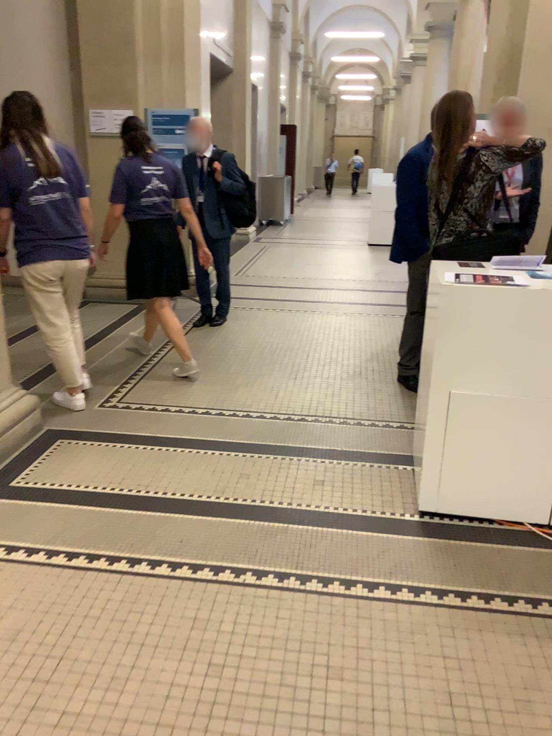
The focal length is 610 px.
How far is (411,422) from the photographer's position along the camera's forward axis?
11.5 feet

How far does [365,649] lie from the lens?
188cm

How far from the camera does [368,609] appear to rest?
2.02 meters

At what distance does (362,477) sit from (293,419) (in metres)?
0.74

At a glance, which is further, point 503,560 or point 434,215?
point 434,215

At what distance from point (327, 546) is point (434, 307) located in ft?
3.28

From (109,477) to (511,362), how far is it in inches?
71.6

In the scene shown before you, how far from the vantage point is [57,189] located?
10.4ft

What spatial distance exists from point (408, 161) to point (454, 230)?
83 centimetres

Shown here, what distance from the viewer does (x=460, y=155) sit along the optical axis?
9.96 feet

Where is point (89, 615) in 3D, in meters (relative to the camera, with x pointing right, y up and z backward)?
(-0.61, -0.83, -1.99)

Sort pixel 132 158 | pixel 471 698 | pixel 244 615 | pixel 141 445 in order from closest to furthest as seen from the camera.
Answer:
pixel 471 698 < pixel 244 615 < pixel 141 445 < pixel 132 158

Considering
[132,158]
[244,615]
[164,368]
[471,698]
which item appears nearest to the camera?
[471,698]

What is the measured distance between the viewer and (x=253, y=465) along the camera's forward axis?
2.97m

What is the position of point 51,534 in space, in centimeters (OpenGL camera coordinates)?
(-86, -68, -236)

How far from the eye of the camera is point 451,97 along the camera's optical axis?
302 centimetres

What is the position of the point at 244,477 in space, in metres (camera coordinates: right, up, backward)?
(-0.14, -0.55, -2.86)

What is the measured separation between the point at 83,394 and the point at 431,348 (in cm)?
219

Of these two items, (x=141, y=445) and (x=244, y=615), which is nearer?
(x=244, y=615)

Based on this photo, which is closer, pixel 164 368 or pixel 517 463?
pixel 517 463

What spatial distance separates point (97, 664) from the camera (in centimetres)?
180

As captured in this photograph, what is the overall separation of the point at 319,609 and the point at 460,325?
3.78 ft

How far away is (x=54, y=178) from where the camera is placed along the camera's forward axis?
10.4ft
